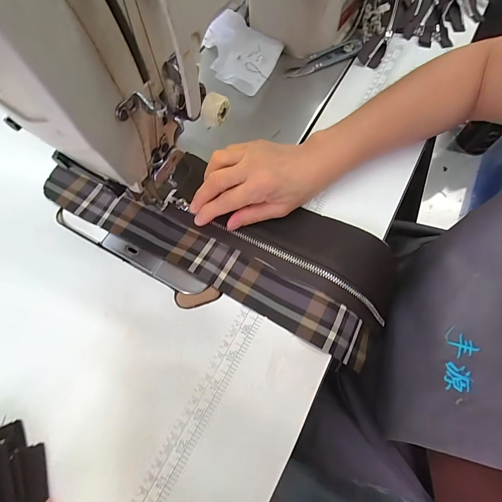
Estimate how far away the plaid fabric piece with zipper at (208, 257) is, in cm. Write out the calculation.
Edge pixels: (54, 153), (378, 330)
Physical size across the line of sight: about 37.7 cm
Size in pixels = sqrt((378 - 54)^2 + (330 - 153)^2) = 369 px
Focal length: about 310 px
Distance from the camera = focal length * physical size / size in pixels = 310 * 37.7 / 369 = 31.7 cm
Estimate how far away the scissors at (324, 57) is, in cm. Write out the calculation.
Edge pixels: (286, 76), (363, 43)
Physical size across the line of sight: about 10.4 cm
Size in pixels = sqrt((363 - 286)^2 + (76 - 43)^2) = 84 px
Distance from the camera = focal length * physical size / size in pixels = 310 * 10.4 / 84 = 38.4 cm
